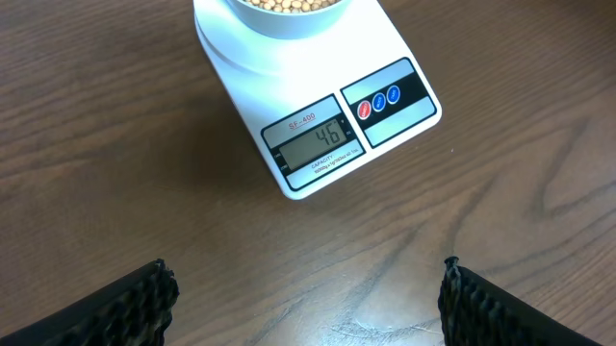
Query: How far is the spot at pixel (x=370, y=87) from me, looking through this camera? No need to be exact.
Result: roughly 0.26 metres
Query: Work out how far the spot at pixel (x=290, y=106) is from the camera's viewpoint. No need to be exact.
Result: roughly 0.25 metres
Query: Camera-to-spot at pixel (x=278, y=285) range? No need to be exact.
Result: roughly 0.24 metres
